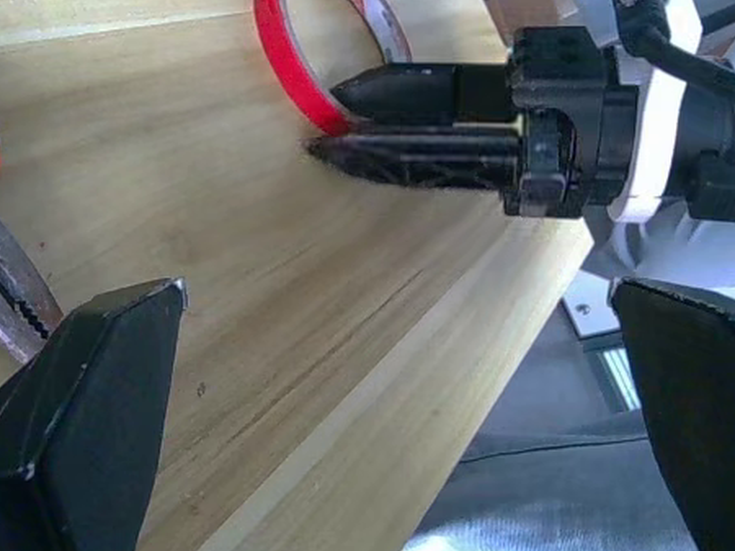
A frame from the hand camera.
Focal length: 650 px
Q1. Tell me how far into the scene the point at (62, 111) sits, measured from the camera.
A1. 17.0 cm.

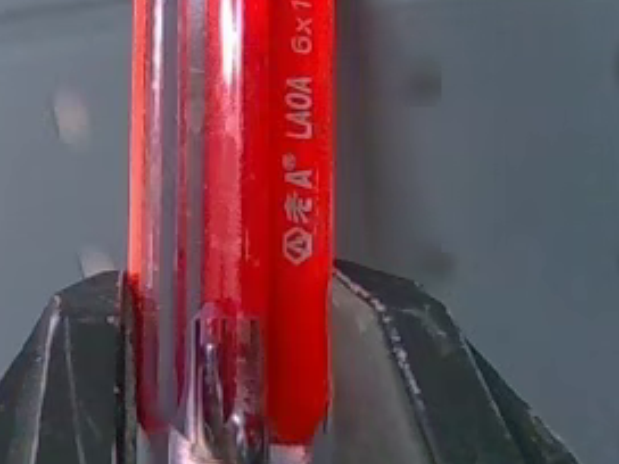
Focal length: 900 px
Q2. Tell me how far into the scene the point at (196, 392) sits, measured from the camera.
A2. 9.3 cm.

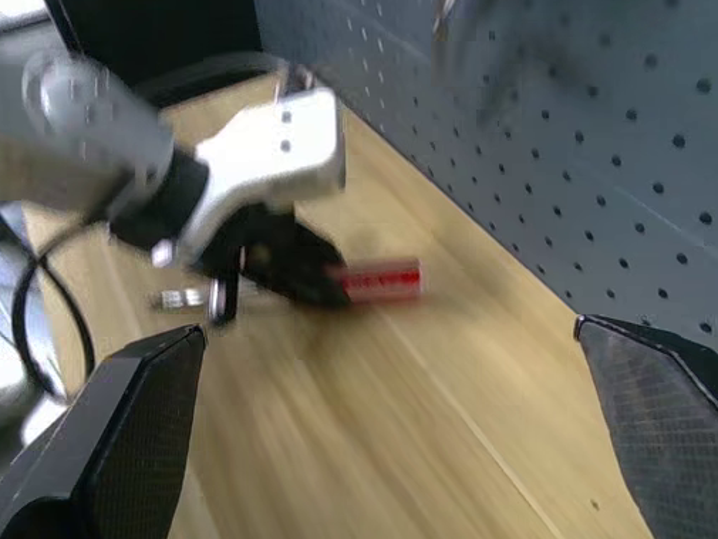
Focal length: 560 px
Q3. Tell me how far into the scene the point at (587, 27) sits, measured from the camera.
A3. 24.7 cm.

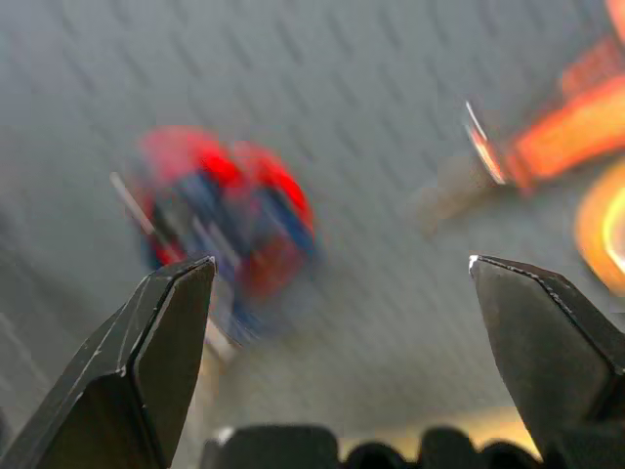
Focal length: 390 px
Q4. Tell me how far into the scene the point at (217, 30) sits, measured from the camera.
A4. 16.4 cm.

